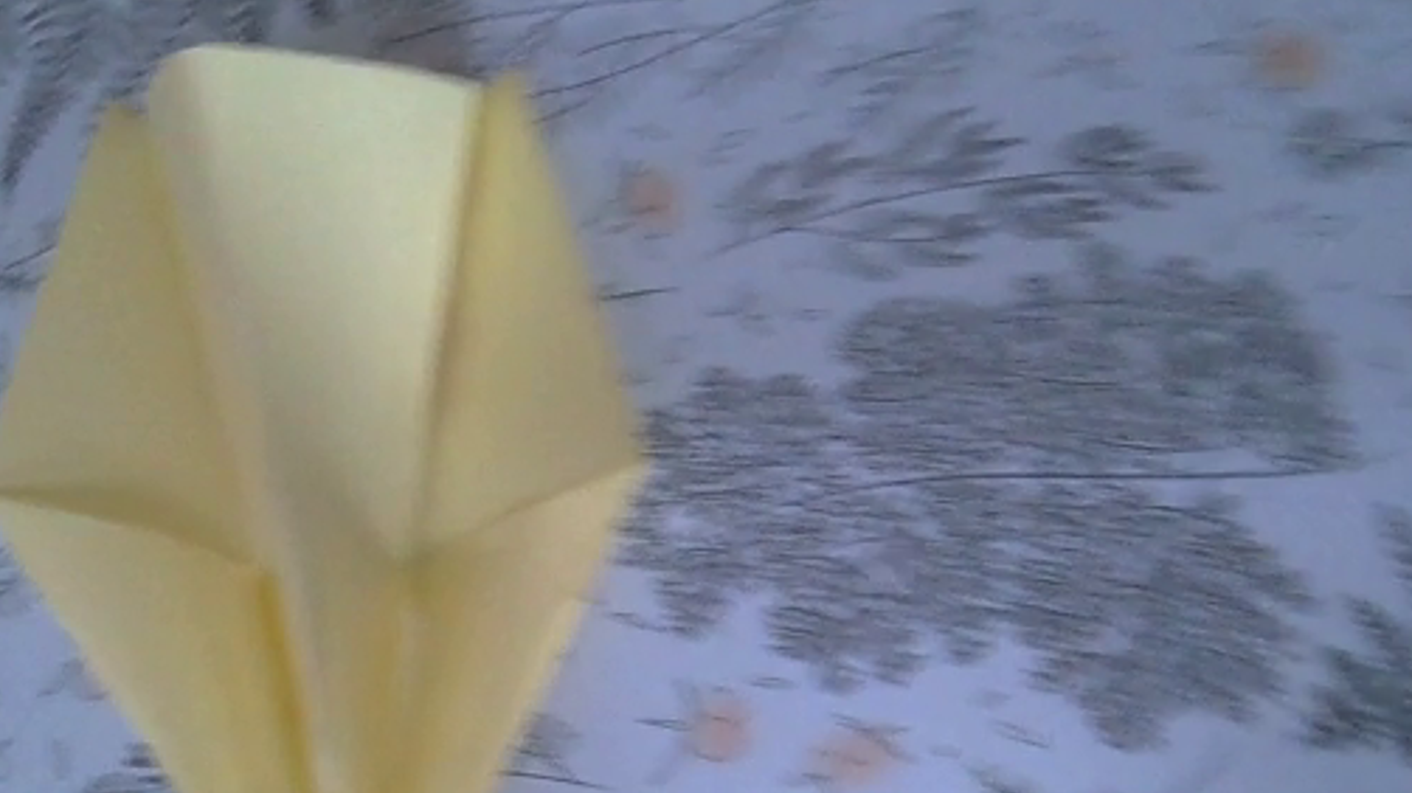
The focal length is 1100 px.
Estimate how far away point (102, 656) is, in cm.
21.0
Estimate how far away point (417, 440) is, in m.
0.234
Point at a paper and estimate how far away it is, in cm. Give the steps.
Pixel: (316, 468)
Edge pixels: (14, 375), (571, 623)
Apparent size = sqrt((571 - 14)**2 + (623 - 375)**2) = 610 px
True size ~ 12.1 cm
Distance from the camera = focal length * true size / apparent size = 1100 * 12.1 / 610 = 21.8 cm
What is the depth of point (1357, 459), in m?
0.231
